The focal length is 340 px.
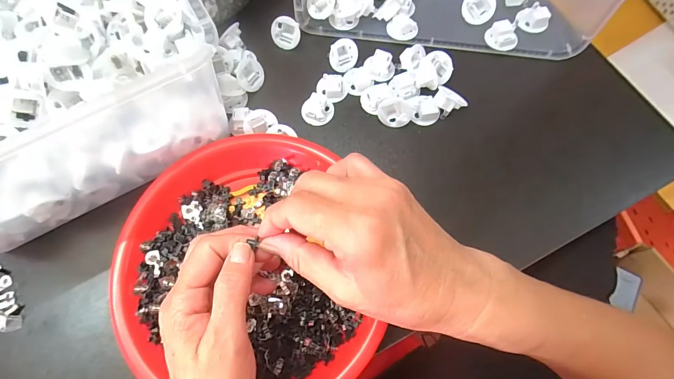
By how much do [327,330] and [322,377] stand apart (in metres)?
0.034

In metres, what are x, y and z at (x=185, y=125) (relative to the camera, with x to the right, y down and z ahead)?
(-0.133, -0.056, 0.288)

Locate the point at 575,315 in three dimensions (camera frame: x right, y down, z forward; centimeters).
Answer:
(13.6, 7.2, 20.3)

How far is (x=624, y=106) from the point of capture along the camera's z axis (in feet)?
1.158

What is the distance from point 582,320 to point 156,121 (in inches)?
12.99

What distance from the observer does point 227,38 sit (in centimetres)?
35.6

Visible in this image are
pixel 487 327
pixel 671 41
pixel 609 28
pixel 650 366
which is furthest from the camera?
pixel 609 28

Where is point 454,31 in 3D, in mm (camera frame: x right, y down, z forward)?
(128, -174, 376)

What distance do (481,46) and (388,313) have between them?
31.6 centimetres

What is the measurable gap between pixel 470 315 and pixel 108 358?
0.296m

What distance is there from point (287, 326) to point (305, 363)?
31 millimetres

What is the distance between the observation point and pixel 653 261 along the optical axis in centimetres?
64.5

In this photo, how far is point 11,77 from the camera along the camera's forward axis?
9.45 inches

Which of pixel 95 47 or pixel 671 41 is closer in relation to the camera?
pixel 95 47

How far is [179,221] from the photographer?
0.308 meters

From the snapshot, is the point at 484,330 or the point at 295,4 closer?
the point at 484,330

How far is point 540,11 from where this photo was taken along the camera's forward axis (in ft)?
1.203

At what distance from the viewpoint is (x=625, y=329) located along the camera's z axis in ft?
0.690

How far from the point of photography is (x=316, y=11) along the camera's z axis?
359 millimetres

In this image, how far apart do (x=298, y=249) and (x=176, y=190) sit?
0.557 ft

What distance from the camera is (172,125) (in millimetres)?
282

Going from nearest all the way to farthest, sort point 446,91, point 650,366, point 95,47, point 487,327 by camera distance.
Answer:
point 487,327
point 650,366
point 95,47
point 446,91

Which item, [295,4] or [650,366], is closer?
[650,366]
